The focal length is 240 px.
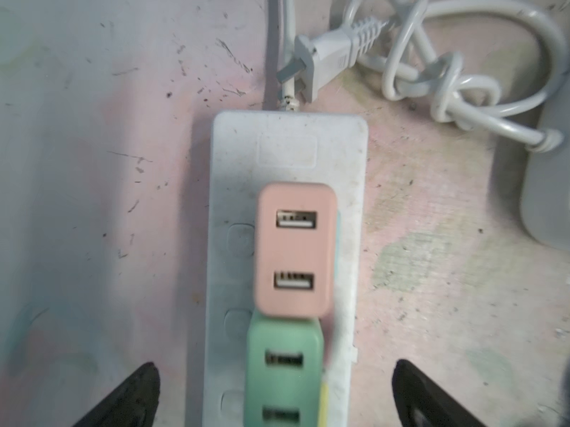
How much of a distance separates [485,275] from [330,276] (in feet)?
0.435

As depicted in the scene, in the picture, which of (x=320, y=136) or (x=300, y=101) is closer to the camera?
(x=320, y=136)

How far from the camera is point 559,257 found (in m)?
0.151

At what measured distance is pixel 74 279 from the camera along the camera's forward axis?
0.149 metres

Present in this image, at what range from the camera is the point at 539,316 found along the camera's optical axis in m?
0.151

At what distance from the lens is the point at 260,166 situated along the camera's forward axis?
0.388ft

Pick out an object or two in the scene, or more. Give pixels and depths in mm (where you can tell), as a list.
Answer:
- white two-prong cord plug (326, 63)
- knotted white cord (440, 84)
- long white power strip (288, 147): 119 mm
- pinkish-tan plug (294, 251): 76 mm

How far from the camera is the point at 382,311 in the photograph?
5.90 inches

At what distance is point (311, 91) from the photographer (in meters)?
0.138

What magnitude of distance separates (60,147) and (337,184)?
17.2cm

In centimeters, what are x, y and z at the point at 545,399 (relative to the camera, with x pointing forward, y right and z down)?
(15.1, 16.5, 10.9)

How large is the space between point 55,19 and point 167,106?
84mm

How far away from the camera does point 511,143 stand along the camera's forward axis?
151 mm

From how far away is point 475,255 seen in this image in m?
0.151

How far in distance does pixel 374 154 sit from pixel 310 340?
0.113 m

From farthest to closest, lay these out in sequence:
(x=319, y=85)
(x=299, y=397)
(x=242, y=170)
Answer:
(x=319, y=85) → (x=242, y=170) → (x=299, y=397)

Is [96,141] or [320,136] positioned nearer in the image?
[320,136]

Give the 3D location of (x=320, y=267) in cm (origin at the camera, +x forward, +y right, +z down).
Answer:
(7.6, 1.1, 1.7)
